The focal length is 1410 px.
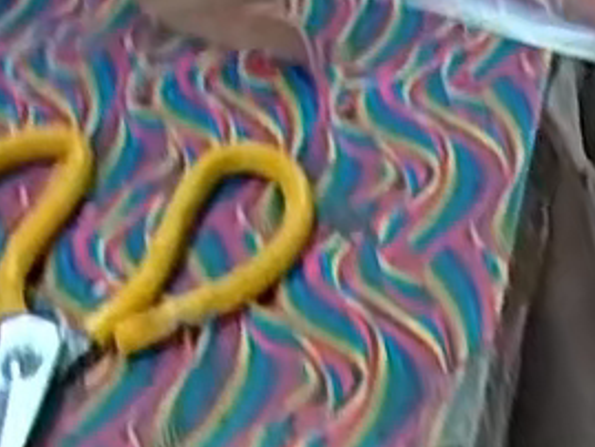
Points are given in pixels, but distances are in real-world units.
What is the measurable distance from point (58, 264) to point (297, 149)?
0.316ft

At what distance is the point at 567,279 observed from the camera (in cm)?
59.0

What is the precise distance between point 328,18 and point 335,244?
14.9 centimetres

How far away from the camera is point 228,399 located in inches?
16.48

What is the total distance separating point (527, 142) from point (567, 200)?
67 millimetres

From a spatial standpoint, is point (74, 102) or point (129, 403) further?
point (74, 102)

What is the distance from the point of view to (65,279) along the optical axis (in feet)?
1.54

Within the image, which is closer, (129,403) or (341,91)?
(129,403)

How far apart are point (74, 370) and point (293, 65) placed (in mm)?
171

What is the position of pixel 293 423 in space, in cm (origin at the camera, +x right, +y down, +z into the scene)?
(-0.1, 5.8, 40.7)

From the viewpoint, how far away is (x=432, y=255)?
1.492 feet

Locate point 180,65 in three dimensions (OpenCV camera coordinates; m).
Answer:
(-0.046, -0.062, 0.559)

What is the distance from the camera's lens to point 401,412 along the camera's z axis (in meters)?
0.40

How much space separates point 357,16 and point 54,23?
127 mm

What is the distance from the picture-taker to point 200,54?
55.9 cm

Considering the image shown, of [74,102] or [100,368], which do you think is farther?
[74,102]

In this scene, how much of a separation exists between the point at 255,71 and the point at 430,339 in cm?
16.8

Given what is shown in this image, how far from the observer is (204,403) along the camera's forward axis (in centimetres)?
41.9

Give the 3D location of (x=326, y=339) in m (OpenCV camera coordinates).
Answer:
(0.009, 0.036, 0.431)

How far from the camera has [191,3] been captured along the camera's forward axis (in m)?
0.57

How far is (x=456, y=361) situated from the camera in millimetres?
417
